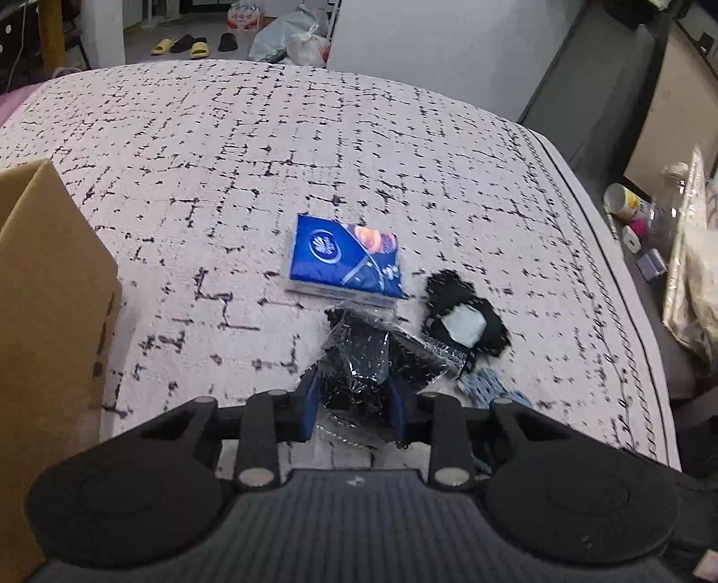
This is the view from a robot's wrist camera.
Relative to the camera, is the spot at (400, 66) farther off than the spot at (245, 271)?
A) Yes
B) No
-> A) Yes
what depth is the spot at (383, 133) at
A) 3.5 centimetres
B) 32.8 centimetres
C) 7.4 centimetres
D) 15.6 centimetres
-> B) 32.8 centimetres
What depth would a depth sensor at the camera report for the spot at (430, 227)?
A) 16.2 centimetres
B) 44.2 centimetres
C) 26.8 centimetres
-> C) 26.8 centimetres
